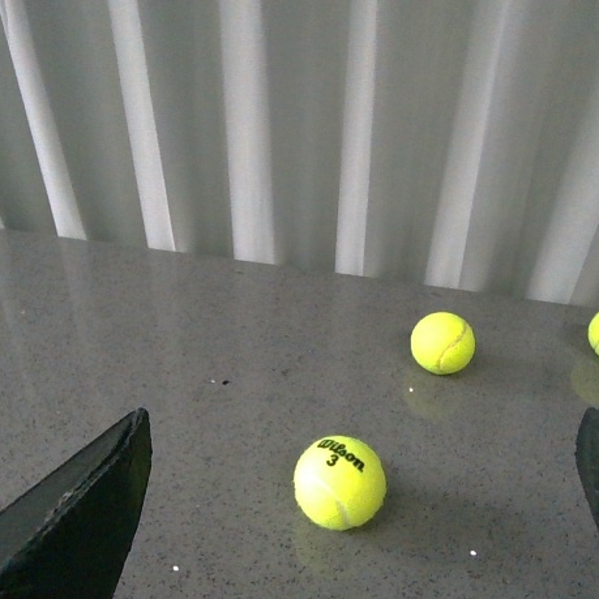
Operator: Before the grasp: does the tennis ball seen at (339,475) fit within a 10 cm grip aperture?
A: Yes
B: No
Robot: A
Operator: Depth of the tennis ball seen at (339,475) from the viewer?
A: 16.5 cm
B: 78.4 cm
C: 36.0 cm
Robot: C
